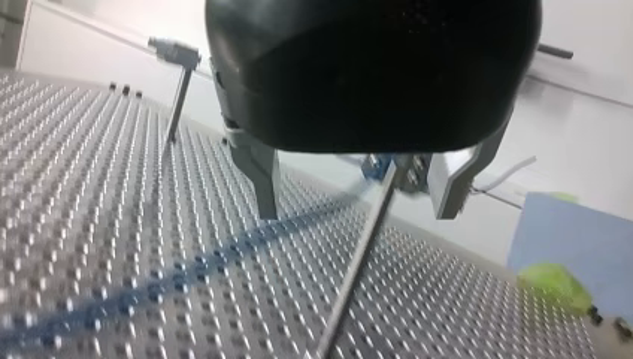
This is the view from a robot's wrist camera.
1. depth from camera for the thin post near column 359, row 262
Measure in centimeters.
22.3 cm
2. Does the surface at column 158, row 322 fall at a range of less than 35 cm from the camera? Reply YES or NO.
YES
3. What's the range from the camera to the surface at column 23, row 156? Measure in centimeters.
36.5 cm
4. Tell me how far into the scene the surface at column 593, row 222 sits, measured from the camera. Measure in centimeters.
88.3 cm
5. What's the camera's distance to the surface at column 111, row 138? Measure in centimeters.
49.8 cm
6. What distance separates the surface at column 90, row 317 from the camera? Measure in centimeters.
21.6 cm
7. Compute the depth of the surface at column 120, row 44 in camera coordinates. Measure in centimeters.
142.7 cm
